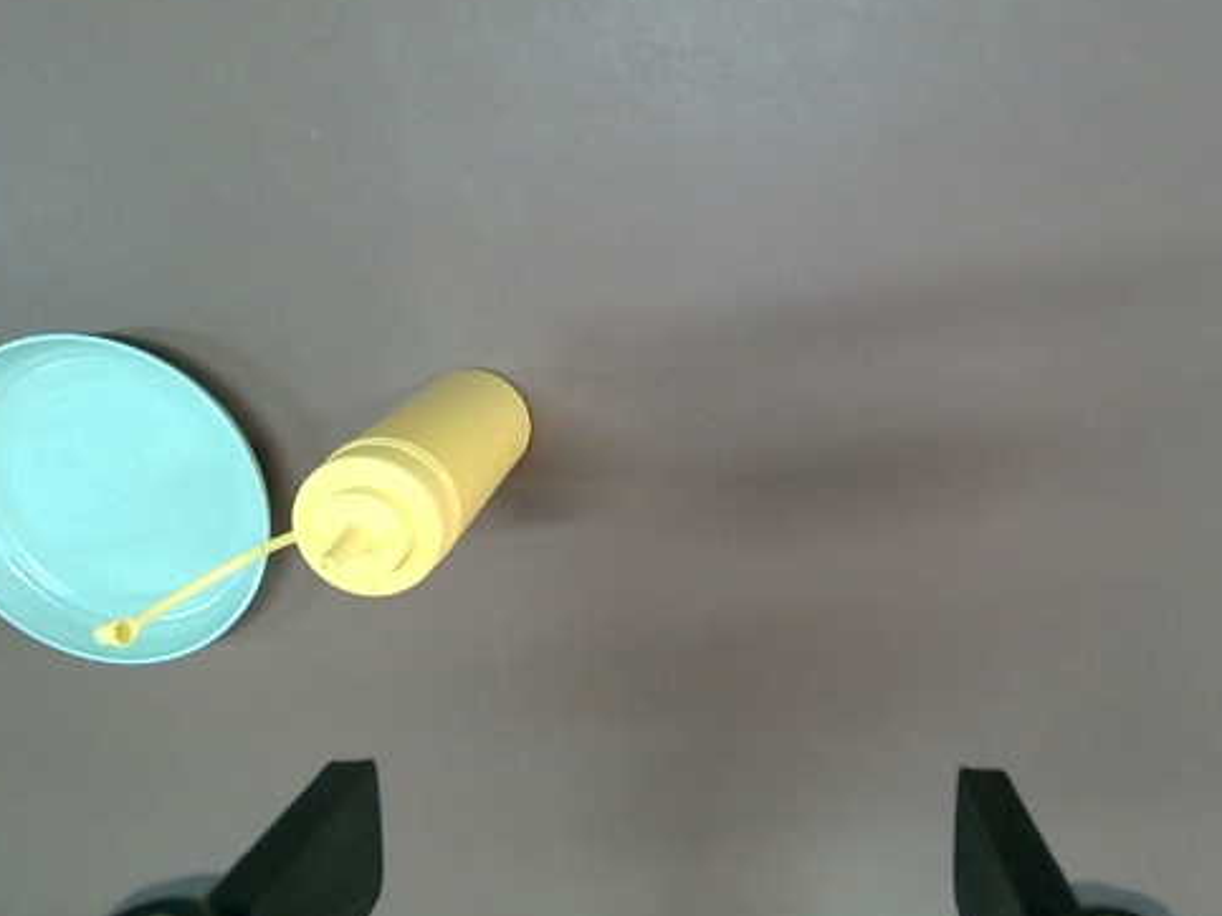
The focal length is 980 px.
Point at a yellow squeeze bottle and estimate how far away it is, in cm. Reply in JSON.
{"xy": [395, 497], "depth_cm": 39.4}
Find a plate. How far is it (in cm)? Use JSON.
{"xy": [92, 479], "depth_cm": 56.9}
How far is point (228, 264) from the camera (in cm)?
53.6
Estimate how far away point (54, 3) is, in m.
0.502
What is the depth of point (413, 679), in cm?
60.3
